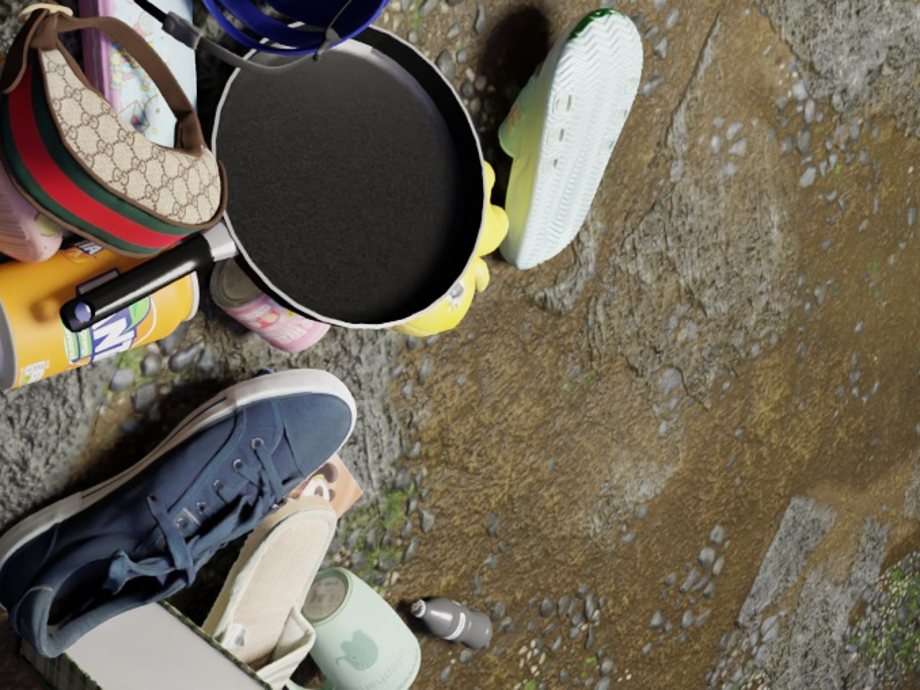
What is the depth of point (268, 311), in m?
0.899
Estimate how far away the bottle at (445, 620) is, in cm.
118.6
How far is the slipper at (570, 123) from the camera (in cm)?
106.2
